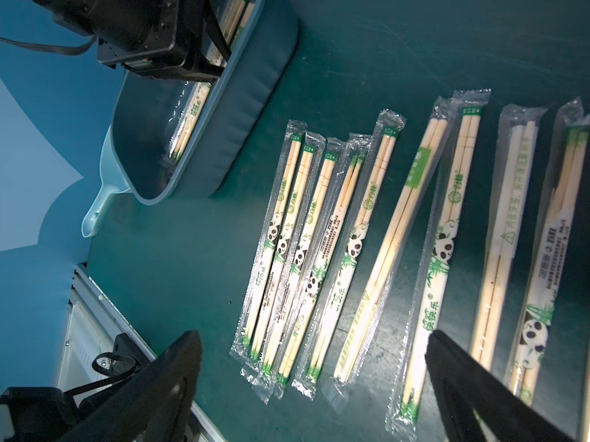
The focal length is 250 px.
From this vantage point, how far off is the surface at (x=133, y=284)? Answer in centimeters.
39.1 centimeters
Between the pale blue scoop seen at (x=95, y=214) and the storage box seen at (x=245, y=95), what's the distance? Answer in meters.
0.320 meters
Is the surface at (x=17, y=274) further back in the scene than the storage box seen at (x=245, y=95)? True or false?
True
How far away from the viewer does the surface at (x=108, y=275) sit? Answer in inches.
17.3 inches
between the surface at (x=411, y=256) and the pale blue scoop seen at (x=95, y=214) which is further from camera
The pale blue scoop seen at (x=95, y=214)
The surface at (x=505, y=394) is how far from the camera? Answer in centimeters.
6.5 centimeters
